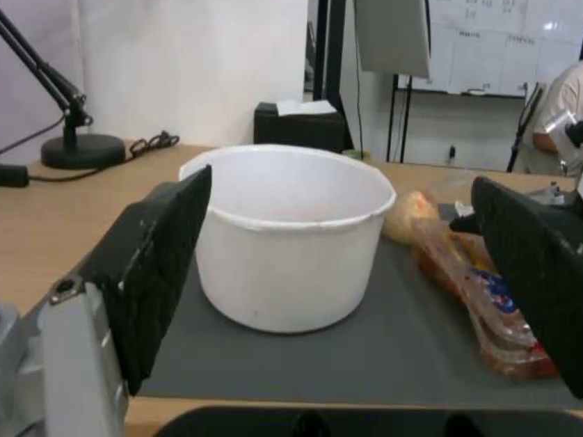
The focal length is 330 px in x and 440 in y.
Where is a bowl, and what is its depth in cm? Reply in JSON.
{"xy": [286, 243], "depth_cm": 25.6}
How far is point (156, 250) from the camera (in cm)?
8.6
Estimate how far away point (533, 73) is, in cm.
273.1
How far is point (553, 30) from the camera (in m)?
2.66
